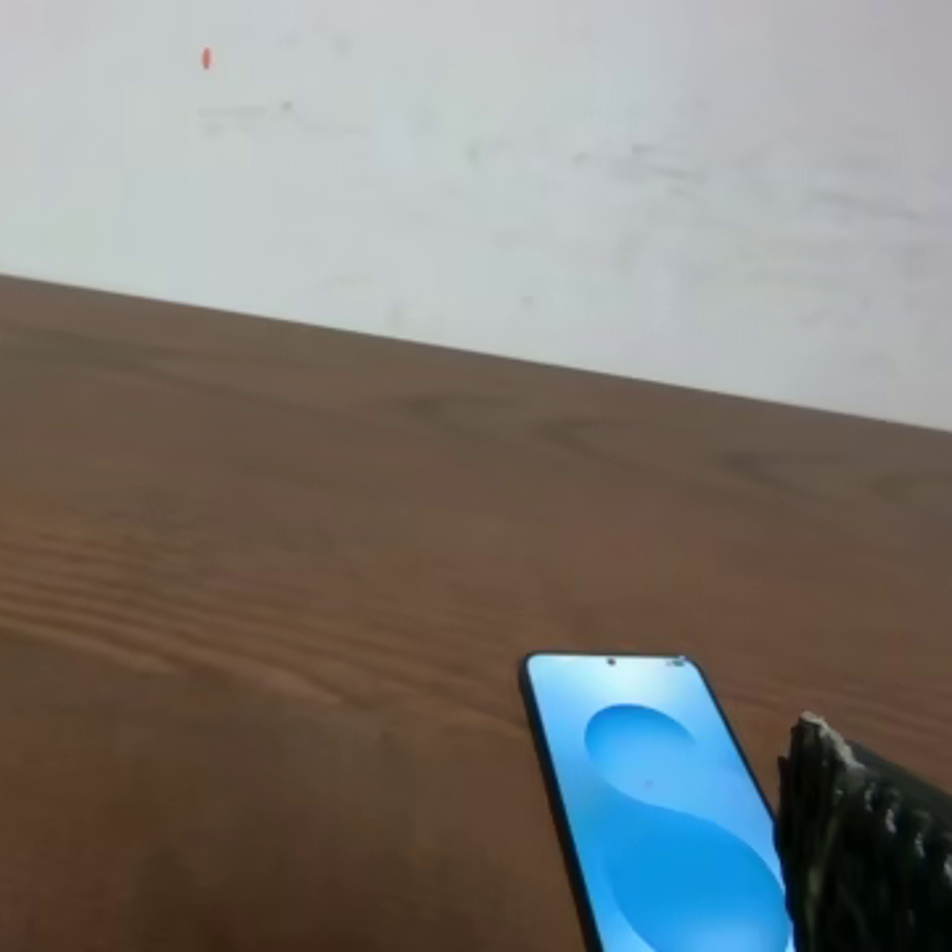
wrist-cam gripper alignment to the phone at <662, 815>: Right 9 cm / down 16 cm
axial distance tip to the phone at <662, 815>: 14 cm
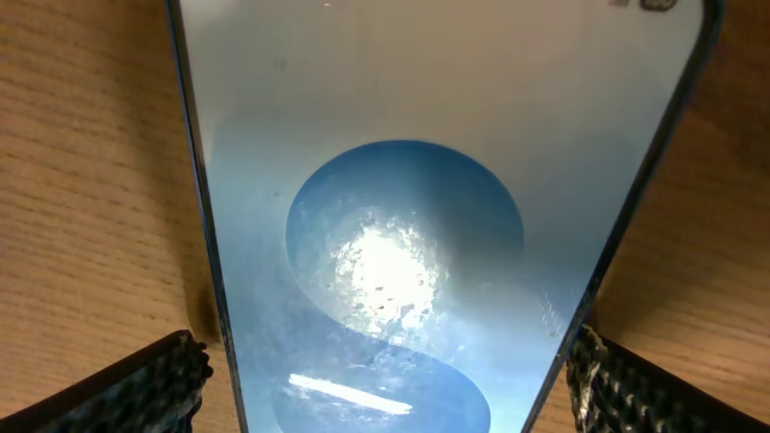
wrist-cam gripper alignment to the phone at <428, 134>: Right 1 cm / up 5 cm
